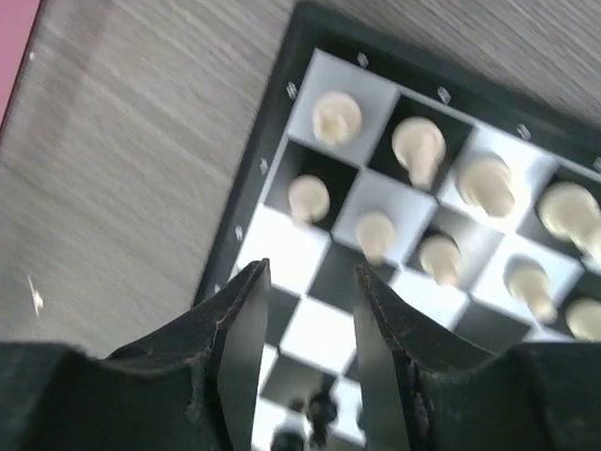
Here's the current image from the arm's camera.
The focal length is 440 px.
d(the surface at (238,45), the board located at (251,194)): 0.06 meters
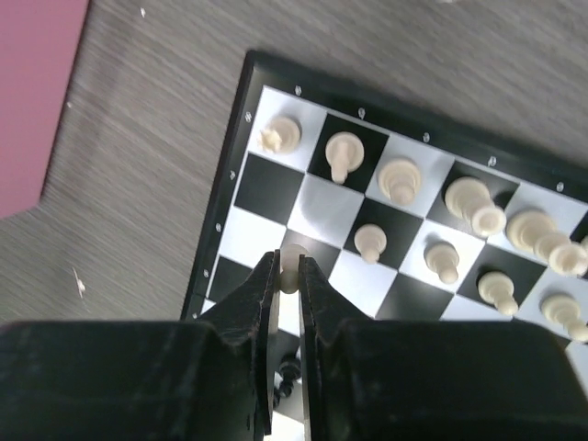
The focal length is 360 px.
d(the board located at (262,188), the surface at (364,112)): 0.06 meters
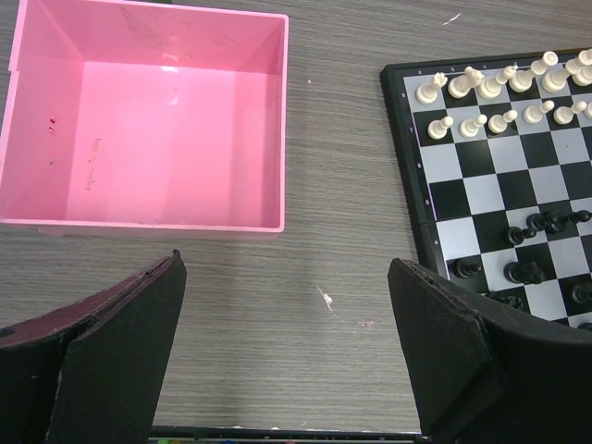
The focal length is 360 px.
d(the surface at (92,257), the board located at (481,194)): 0.31 meters
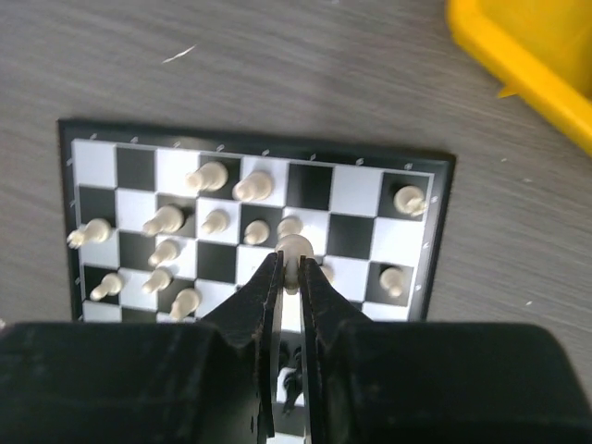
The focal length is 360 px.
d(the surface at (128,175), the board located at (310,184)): 0.13 meters
